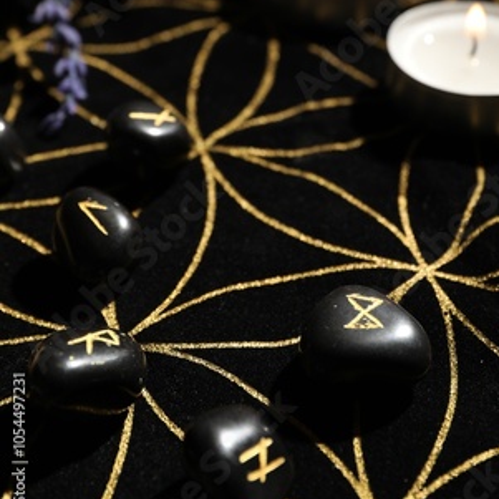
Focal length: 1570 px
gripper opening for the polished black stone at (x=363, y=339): 2.3cm
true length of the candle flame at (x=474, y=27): 1.3cm
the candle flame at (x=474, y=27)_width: 0.5cm
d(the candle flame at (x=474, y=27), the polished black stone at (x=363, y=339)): 9.4cm
